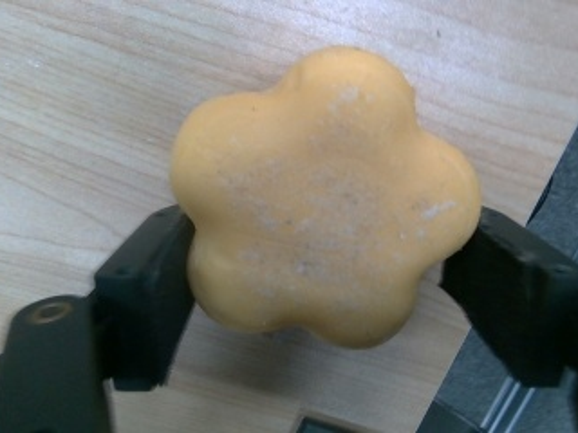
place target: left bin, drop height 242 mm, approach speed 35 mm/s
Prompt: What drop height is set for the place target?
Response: The drop height is set to 242 mm.

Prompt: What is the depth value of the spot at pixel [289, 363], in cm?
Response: 12.2

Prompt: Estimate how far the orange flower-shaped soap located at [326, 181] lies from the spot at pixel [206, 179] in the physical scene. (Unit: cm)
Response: 2.1

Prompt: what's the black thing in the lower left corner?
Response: A gripper finger.

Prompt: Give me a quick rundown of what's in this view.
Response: A yellow-orange, five-lobed flower-shaped object sits between two black gripper fingers. Behind it is a light wood-grain surface, with a dark grey area along the right edge. A small part of a dark object with a light rim shows at the bottom edge.

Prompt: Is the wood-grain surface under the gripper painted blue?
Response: No, it's light wood-coloured.

